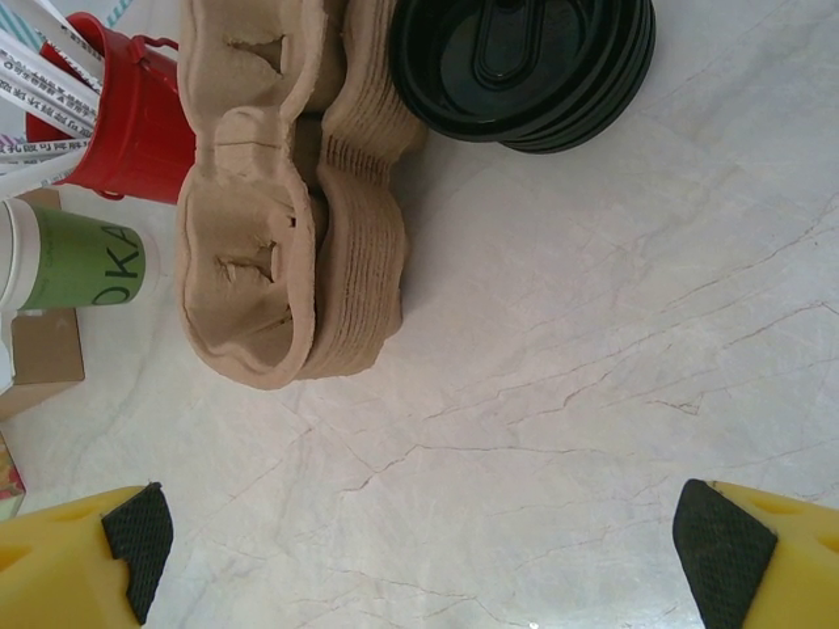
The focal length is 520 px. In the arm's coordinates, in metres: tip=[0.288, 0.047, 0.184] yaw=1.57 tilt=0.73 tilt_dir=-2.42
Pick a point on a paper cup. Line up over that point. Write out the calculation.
Paper cup: at (71, 261)
Where the gripper would land: (610, 409)
Offset right in the picture ~ -0.354 m
Offset up in the picture ~ 0.097 m
Picture right, in the arm's axes = (cos(yaw), sin(yaw)) = (cos(1.57), sin(1.57)) = (0.001, 1.000)
Picture up, in the arm's axes = (-sin(yaw), cos(yaw)) = (-1.000, 0.001)
Move = offset right * picture right + offset up * picture up = -0.354 * (0.001, 1.000) + 0.097 * (-1.000, 0.001) = (-0.097, -0.354) m
New position = tip + move = (0.288, 0.047) + (-0.097, -0.354) = (0.191, -0.307) m
Distance to move = sqrt((-0.097)**2 + (-0.354)**2) = 0.367 m
Lined up before the move (within 0.02 m)? 0.367 >= 0.02, so no
